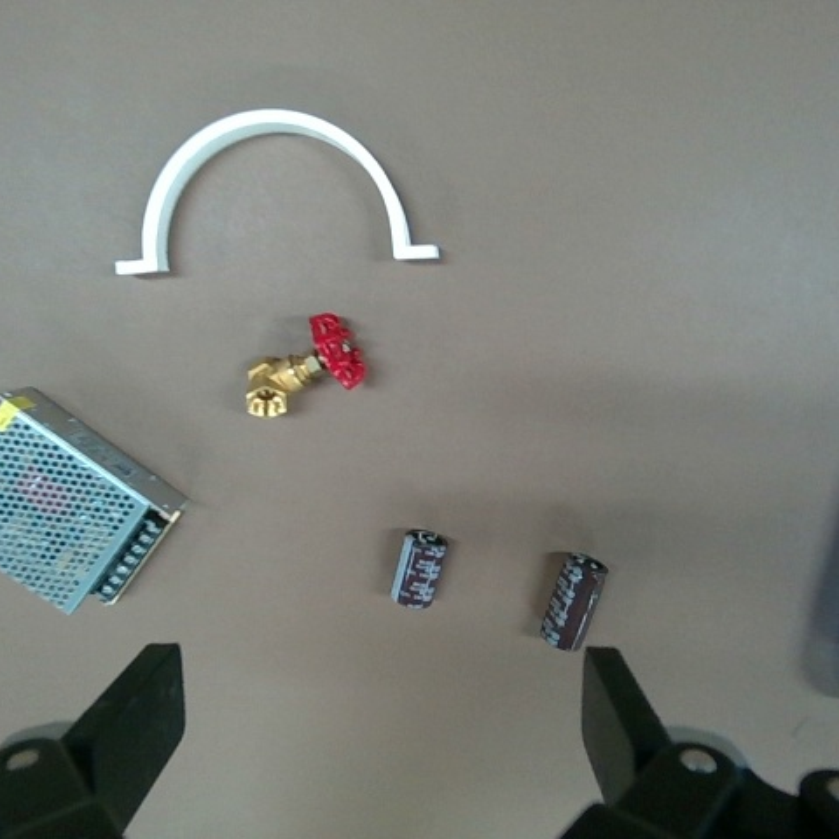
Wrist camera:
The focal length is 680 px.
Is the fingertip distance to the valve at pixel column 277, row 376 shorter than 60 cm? yes
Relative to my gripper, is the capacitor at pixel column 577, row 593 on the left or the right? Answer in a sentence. Relative to my fingers, the capacitor at pixel column 577, row 593 is on my right.
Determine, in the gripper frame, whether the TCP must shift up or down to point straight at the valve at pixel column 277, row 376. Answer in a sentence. To aim directly at the valve at pixel column 277, row 376, the end effector must shift, in its own frame, up.
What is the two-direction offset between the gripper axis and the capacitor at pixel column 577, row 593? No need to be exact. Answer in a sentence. The in-plane displacement from the gripper axis to the capacitor at pixel column 577, row 593 amounts to 0.11 m right and 0.08 m down.
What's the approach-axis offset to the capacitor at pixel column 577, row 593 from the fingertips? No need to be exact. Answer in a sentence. Depth-wise, along the approach, the capacitor at pixel column 577, row 593 lies in front of the fingers by 0.29 m.
